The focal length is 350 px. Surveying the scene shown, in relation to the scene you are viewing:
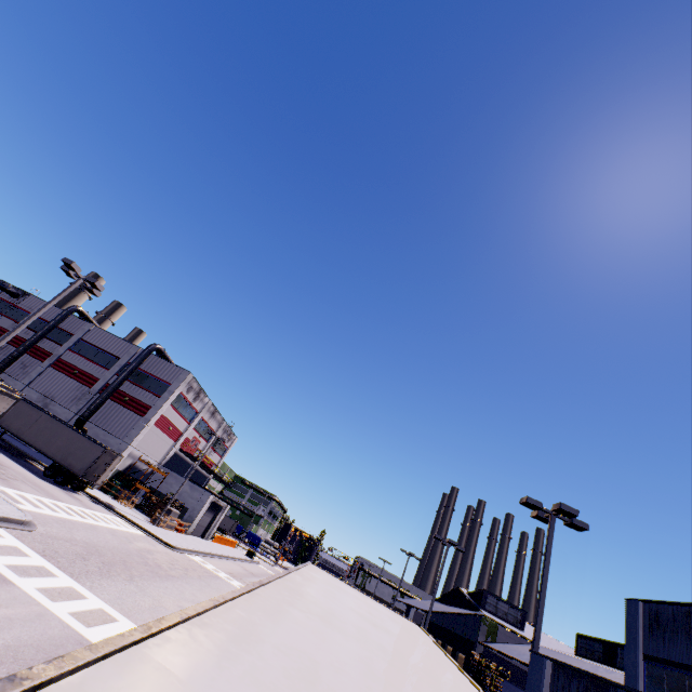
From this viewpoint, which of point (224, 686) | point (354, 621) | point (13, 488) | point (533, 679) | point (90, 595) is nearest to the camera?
point (224, 686)

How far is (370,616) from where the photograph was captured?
5035mm

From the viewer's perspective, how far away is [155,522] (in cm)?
3347

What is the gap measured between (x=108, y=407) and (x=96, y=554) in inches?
1095

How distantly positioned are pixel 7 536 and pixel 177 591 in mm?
8844

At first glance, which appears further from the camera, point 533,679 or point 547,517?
point 547,517

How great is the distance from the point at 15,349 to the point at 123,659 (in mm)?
56290

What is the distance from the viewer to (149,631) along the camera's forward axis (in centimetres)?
139

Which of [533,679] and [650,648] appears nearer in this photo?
[533,679]

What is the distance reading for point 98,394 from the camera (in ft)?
134

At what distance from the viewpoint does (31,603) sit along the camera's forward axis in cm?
972

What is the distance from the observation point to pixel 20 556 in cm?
1212

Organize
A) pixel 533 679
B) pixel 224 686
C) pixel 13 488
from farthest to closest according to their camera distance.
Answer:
pixel 13 488 → pixel 533 679 → pixel 224 686

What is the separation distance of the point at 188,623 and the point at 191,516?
154 ft

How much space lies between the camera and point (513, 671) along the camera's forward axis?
1389 inches

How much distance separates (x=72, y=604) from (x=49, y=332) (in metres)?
45.0

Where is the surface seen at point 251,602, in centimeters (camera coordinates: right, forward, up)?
(-71, 260, -193)

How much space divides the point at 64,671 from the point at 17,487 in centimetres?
2818

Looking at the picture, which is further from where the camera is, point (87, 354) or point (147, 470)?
point (87, 354)

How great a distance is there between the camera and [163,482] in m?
43.1

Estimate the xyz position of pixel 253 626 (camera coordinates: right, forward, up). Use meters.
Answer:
(-0.57, 2.15, -1.74)

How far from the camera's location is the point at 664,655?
15.9 m

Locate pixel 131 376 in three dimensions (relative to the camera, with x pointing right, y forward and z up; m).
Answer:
(-26.27, 42.34, -3.77)
